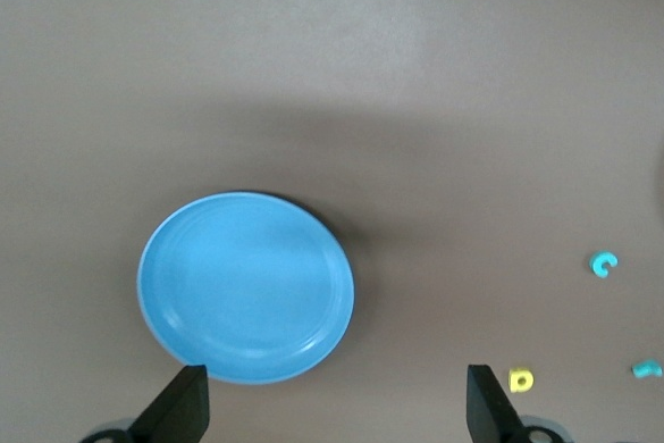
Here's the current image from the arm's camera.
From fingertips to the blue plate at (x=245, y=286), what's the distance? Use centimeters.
28.4
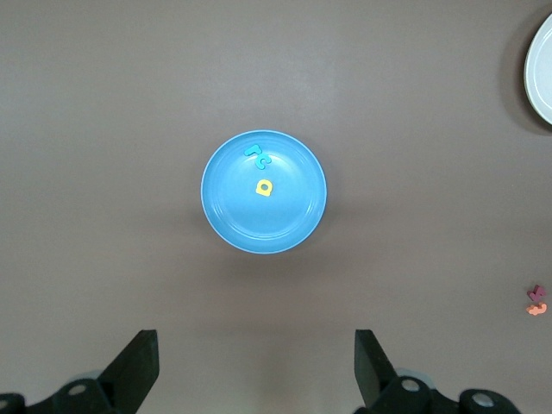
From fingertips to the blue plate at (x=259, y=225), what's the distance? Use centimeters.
39.3
